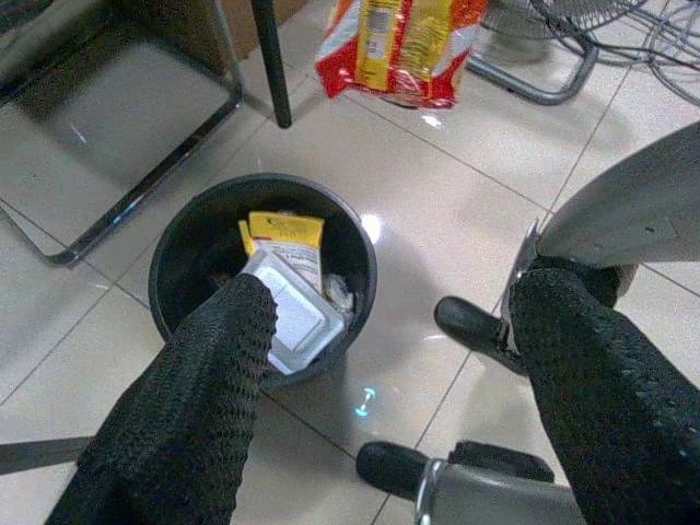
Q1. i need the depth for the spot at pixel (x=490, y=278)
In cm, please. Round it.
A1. The camera is 78 cm from the spot at pixel (x=490, y=278).

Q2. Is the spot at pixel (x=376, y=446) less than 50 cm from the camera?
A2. no

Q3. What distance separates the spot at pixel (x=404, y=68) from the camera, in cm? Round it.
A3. I'd estimate 33 cm.

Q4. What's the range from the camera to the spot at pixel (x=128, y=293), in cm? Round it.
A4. Roughly 73 cm.

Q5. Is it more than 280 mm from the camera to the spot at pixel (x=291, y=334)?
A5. yes

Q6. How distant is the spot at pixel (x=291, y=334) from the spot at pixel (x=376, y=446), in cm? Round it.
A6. roughly 23 cm

